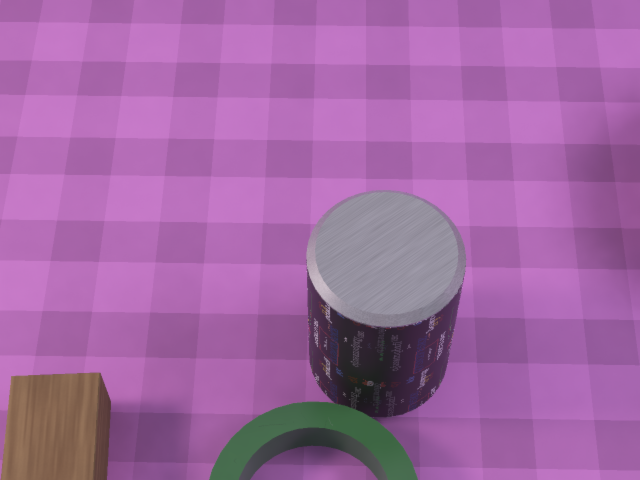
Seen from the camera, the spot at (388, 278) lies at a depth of 54.8cm.
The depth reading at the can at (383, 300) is 54.2cm.
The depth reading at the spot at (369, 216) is 56.6cm.
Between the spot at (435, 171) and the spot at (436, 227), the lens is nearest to the spot at (436, 227).
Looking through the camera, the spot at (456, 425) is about 62.8cm away.
